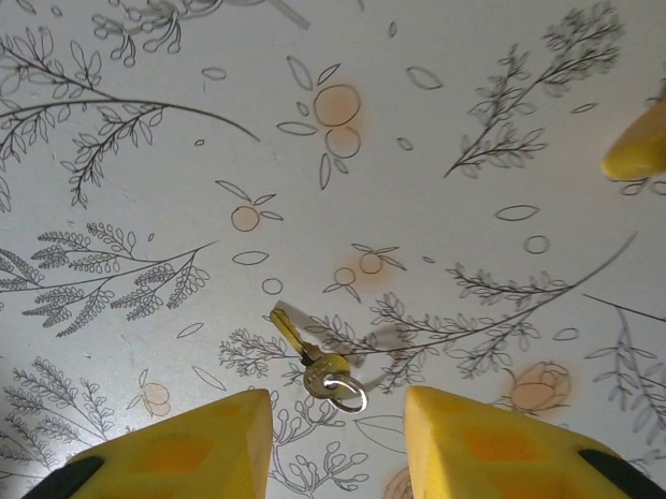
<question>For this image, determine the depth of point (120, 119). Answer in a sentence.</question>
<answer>It's 0.123 m away.</answer>
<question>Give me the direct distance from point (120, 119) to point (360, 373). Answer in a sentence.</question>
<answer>The distance is about 0.108 m.</answer>
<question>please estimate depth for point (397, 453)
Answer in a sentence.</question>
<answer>I'd say 0.144 m.</answer>
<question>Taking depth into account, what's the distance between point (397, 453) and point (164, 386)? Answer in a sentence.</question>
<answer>That's roughly 0.084 m.</answer>
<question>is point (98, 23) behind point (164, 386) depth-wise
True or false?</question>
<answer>false</answer>
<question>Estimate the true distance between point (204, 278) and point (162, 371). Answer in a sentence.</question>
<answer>That's roughly 0.039 m.</answer>
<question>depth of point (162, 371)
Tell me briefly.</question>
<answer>About 0.145 m.</answer>
